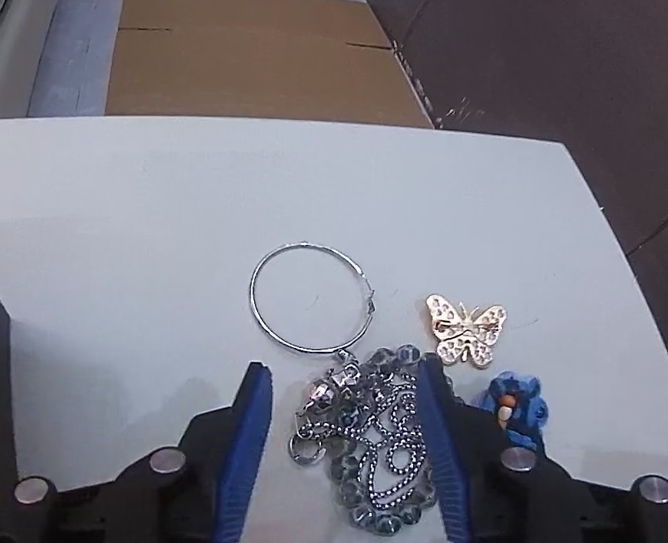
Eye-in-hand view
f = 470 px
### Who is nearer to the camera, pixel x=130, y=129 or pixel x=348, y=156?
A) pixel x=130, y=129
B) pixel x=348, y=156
A

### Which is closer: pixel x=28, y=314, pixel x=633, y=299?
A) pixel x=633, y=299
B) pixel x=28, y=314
B

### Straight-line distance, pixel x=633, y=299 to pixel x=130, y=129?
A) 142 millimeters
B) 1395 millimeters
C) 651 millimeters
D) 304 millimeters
D

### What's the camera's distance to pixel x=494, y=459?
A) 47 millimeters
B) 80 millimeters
B

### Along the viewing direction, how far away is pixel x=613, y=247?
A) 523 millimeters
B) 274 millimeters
B

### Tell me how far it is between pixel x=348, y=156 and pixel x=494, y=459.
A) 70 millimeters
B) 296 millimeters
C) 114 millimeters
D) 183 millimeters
D

